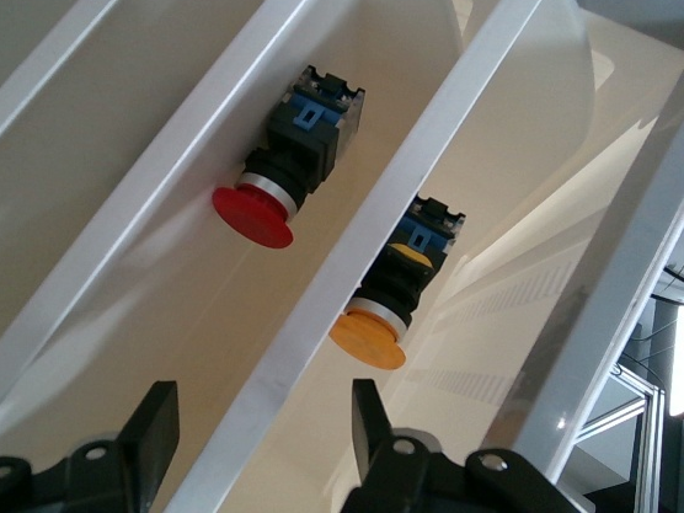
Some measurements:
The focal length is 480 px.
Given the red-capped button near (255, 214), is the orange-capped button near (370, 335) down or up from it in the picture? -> Down.
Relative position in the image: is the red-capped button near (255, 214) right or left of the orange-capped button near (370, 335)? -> Left.
